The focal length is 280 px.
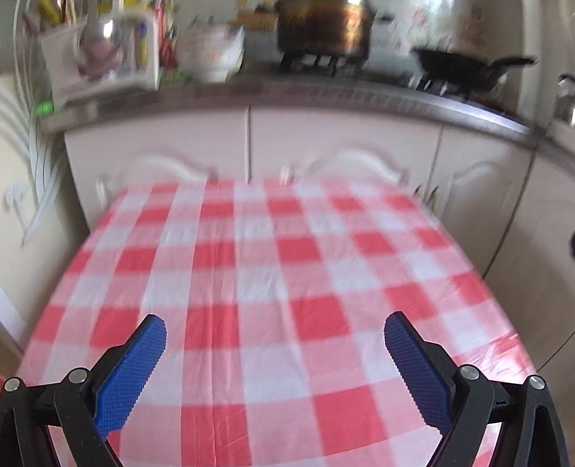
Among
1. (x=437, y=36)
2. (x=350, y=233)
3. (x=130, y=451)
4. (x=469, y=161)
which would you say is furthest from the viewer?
(x=437, y=36)

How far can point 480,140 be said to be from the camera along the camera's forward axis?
20.66 inches

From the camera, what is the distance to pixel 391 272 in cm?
33.3

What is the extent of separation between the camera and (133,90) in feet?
1.263

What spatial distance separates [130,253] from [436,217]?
2.238ft

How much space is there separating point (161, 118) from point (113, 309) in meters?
0.350

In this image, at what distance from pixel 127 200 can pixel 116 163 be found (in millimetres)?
89

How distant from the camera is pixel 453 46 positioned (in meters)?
0.809

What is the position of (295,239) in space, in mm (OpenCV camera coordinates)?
(11, 9, 381)

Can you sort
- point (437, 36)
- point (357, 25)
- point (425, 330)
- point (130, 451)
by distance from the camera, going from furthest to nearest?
point (437, 36), point (357, 25), point (425, 330), point (130, 451)

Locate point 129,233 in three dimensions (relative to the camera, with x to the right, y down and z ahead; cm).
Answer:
(-24.5, -0.2, 37.8)

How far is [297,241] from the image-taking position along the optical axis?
37.7 cm

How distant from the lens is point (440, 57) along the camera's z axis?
0.573m

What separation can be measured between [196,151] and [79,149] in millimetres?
264

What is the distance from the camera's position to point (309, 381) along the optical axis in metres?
0.216

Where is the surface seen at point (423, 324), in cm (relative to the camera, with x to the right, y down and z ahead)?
(15.2, 9.9, 26.7)

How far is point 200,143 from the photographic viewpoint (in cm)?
47.6

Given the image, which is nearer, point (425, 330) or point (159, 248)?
point (425, 330)

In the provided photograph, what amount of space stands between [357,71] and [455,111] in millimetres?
312

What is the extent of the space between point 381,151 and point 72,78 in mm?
620

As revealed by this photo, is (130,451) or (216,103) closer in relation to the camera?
(130,451)

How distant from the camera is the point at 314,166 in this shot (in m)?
0.534
